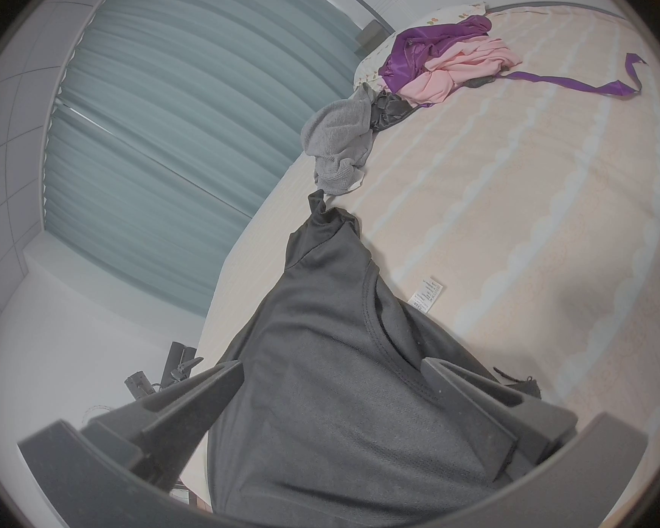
The surface at (379, 163) appears at a camera distance of 31.8 centimeters.
The camera sees the surface at (257, 375) at a depth of 28.3 centimeters.
The surface at (456, 337) is at a depth of 12.3 centimeters.
The distance from the camera to the surface at (235, 155) is 129.7 centimeters.
Seen from the camera, of the surface at (264, 433) and the surface at (294, 168) the further one is the surface at (294, 168).
The camera is separated from the surface at (376, 142) by 37.2 centimeters.
